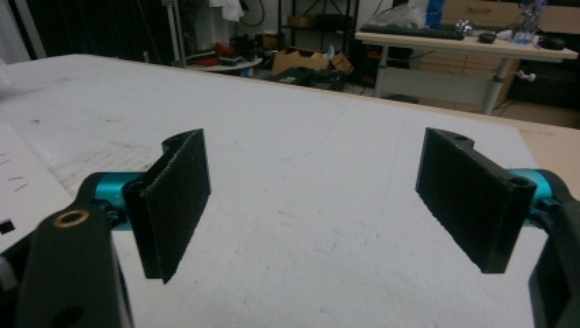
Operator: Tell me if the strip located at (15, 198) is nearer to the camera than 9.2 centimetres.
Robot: Nope
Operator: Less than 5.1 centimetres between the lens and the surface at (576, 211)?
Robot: Nope
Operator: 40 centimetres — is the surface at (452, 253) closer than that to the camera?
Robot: Yep
